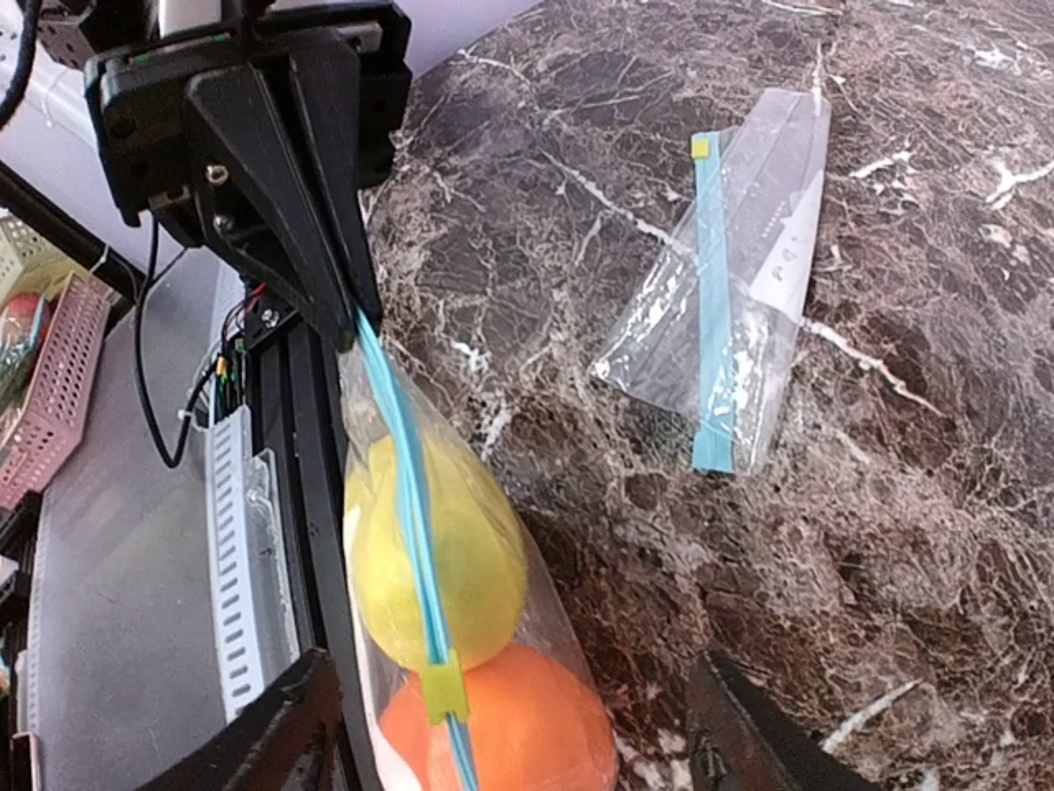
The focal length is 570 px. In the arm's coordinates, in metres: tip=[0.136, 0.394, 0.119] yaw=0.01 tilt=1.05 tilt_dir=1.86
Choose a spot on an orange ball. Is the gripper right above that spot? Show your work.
Orange ball: pixel (539, 729)
Where the gripper would land: (651, 687)
Gap right in the image ≈ -0.011 m
Gap up in the image ≈ -0.010 m
Image right, in the arm's axes = (cos(yaw), sin(yaw)) = (cos(0.01), sin(0.01)) = (1.000, 0.010)
Image up, in the arm's axes = (-sin(yaw), cos(yaw)) = (-0.010, 1.000)
Move = gap right * image right + gap up * image up = -0.011 * (1.000, 0.010) + (-0.010) * (-0.010, 1.000) = (-0.011, -0.010) m
Goal = tip + move = (0.136, 0.394) + (-0.011, -0.010) = (0.125, 0.384) m
Distance to move = sqrt((-0.011)^2 + (-0.010)^2) = 0.015 m
Lined up (within 0.02 m)? 0.015 < 0.02, so yes
